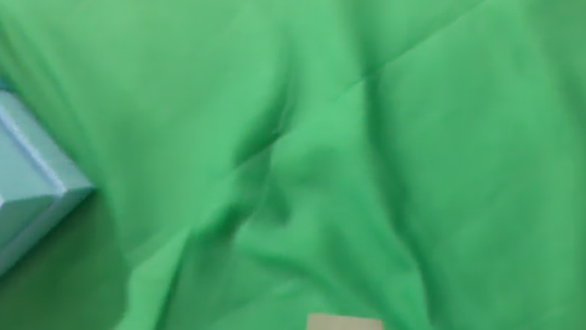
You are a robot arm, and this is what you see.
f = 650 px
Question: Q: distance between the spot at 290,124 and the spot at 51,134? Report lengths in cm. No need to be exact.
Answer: 13 cm

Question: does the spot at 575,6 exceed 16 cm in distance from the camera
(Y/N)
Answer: Y

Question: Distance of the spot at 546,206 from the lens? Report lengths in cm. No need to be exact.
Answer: 31 cm

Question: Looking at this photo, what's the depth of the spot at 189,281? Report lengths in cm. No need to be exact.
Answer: 34 cm

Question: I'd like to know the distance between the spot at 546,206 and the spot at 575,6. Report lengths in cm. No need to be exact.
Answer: 10 cm

